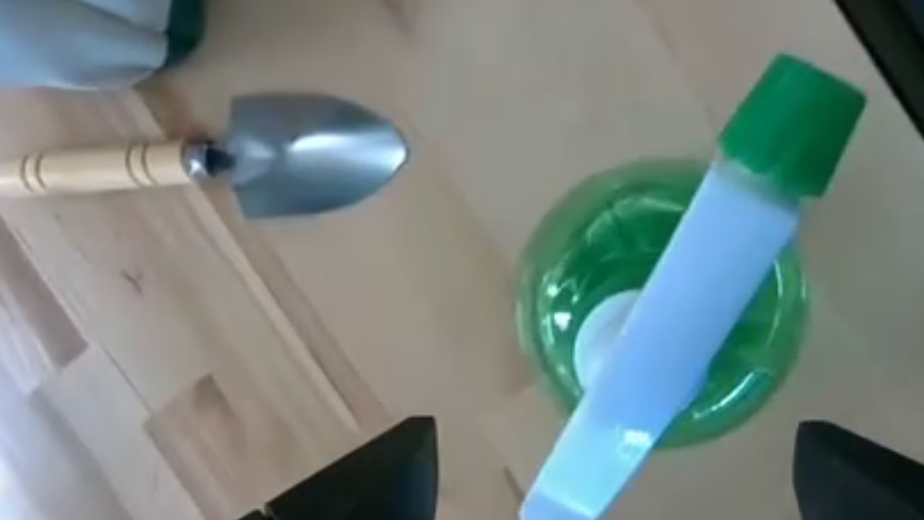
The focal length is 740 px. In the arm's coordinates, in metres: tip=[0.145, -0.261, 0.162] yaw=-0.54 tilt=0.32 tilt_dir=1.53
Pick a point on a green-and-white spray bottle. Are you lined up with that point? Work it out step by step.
Green-and-white spray bottle: at (662, 295)
Where the gripper would land: (623, 439)
Offset right in the image ≈ 0.007 m
Offset up in the image ≈ 0.024 m
Image right, in the arm's axes = (cos(yaw), sin(yaw)) = (cos(-0.54), sin(-0.54)) = (0.858, -0.514)
Image up, in the arm's axes = (-sin(yaw), cos(yaw)) = (0.514, 0.858)
Move = offset right * image right + offset up * image up = 0.007 * (0.858, -0.514) + 0.024 * (0.514, 0.858) = (0.018, 0.017) m
New position = tip + move = (0.145, -0.261) + (0.018, 0.017) = (0.163, -0.244) m
Length of the move = sqrt(0.018^2 + 0.017^2) = 0.025 m
Lined up (within 0.02 m)? 0.025 >= 0.02, so no
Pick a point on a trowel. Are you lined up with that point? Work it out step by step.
Trowel: at (306, 156)
Where the gripper would land: (623, 439)
Offset right in the image ≈ -0.130 m
Offset up in the image ≈ 0.076 m
Image right, in the arm's axes = (cos(yaw), sin(yaw)) = (cos(-0.54), sin(-0.54)) = (0.858, -0.514)
Image up, in the arm's axes = (-sin(yaw), cos(yaw)) = (0.514, 0.858)
Move = offset right * image right + offset up * image up = -0.130 * (0.858, -0.514) + 0.076 * (0.514, 0.858) = (-0.072, 0.132) m
New position = tip + move = (0.145, -0.261) + (-0.072, 0.132) = (0.073, -0.129) m
Length of the move = sqrt((-0.072)^2 + 0.132^2) = 0.150 m
Lined up (within 0.02 m)? 0.150 >= 0.02, so no
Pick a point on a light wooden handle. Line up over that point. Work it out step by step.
Light wooden handle: at (135, 167)
Where the gripper would land: (623, 439)
Offset right in the image ≈ -0.195 m
Offset up in the image ≈ 0.072 m
Image right, in the arm's axes = (cos(yaw), sin(yaw)) = (cos(-0.54), sin(-0.54)) = (0.858, -0.514)
Image up, in the arm's axes = (-sin(yaw), cos(yaw)) = (0.514, 0.858)
Move = offset right * image right + offset up * image up = -0.195 * (0.858, -0.514) + 0.072 * (0.514, 0.858) = (-0.130, 0.162) m
New position = tip + move = (0.145, -0.261) + (-0.130, 0.162) = (0.015, -0.099) m
Length of the move = sqrt((-0.130)^2 + 0.162^2) = 0.208 m
Lined up to begin with (within 0.02 m)? 0.208 >= 0.02, so no
